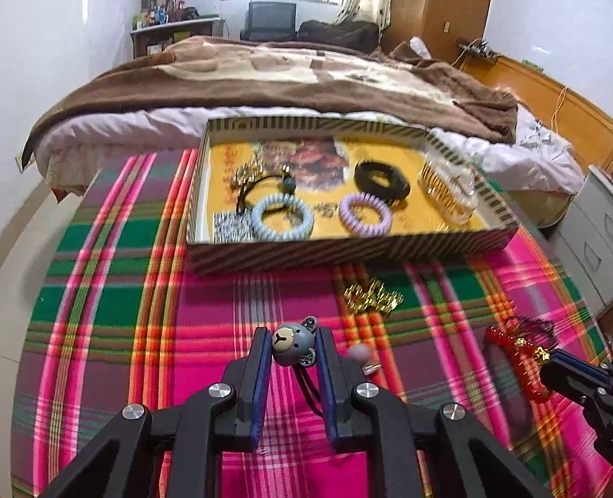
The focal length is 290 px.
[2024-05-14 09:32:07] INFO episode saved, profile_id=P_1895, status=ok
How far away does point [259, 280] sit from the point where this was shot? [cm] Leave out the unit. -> 20.6
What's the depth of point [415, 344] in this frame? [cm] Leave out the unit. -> 18.3
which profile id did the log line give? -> the profile id in the log is P_1895.
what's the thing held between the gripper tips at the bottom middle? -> it's a hair tie with a little grey bear head on it.
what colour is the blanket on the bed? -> brown and cream
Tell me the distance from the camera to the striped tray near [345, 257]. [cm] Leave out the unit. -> 21.6
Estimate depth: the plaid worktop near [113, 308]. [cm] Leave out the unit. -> 17.0
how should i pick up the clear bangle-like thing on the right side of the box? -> gently, by its rim, without squeezing hard
